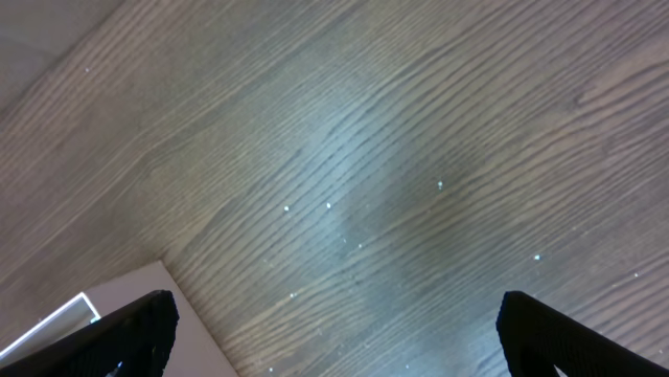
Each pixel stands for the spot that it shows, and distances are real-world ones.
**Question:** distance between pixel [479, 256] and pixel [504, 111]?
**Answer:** 14 centimetres

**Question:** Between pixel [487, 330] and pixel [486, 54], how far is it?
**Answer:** 27 centimetres

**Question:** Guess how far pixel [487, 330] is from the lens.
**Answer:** 34 centimetres

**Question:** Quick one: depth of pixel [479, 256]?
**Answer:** 34 centimetres

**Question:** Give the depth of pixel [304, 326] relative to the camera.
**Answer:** 36 centimetres

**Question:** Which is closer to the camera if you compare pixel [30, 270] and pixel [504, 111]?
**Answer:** pixel [504, 111]

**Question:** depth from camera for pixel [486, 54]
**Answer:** 33 centimetres

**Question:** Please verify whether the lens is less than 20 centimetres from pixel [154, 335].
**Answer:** yes

